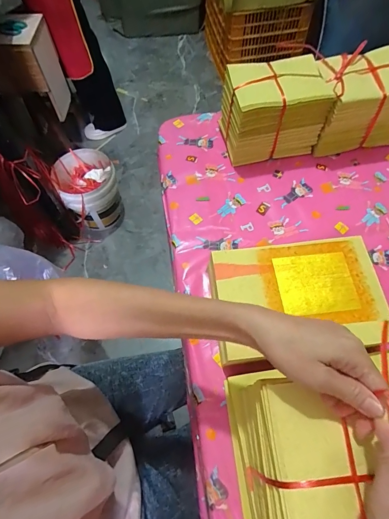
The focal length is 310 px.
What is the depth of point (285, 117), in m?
0.53
